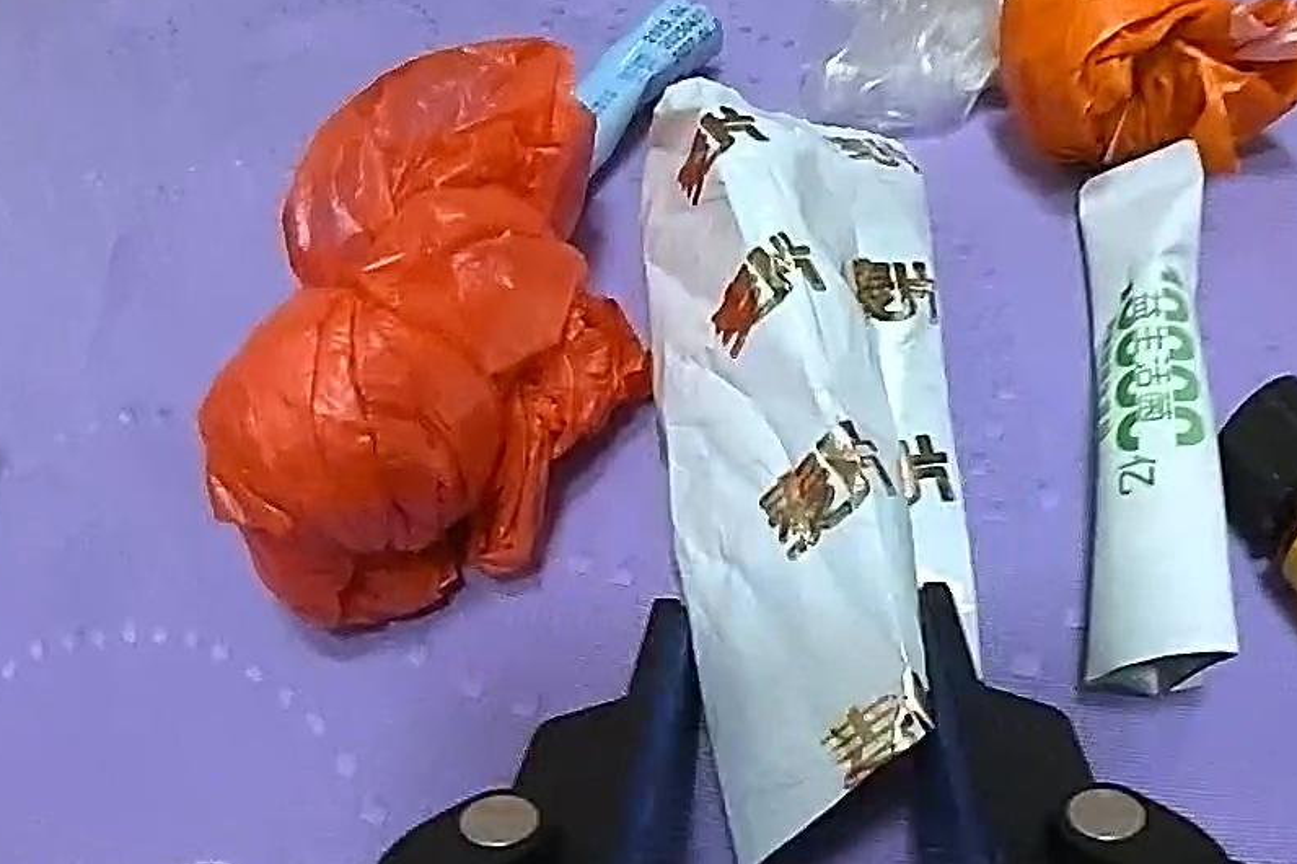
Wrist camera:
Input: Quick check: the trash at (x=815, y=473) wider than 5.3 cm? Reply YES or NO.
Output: NO
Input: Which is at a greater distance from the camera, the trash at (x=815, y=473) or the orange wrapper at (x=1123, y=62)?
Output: the orange wrapper
